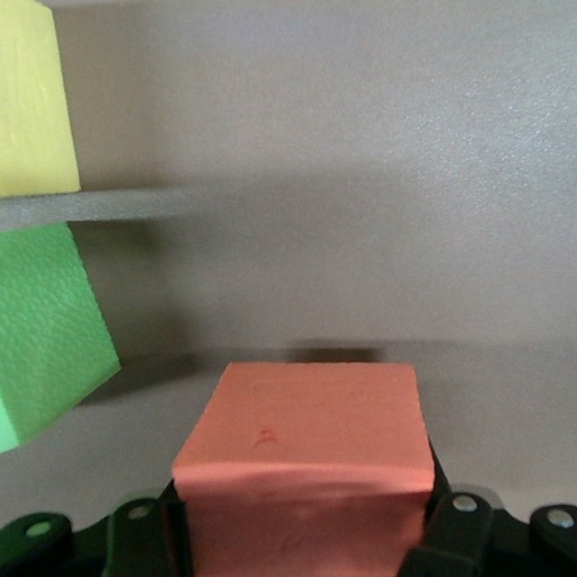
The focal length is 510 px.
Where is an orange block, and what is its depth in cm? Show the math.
Location: (303, 468)
Edges: (173, 472), (433, 472)
Apparent span = 433 − 173 = 260 px
Actual span ≈ 6.0 cm
Distance = focal length × actual span ÷ apparent span = 510 × 6.0 ÷ 260 = 11.8 cm
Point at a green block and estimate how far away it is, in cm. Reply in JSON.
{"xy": [19, 338], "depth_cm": 14.9}
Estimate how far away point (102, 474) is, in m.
0.207
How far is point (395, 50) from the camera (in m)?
0.176
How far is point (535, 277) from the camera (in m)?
0.189
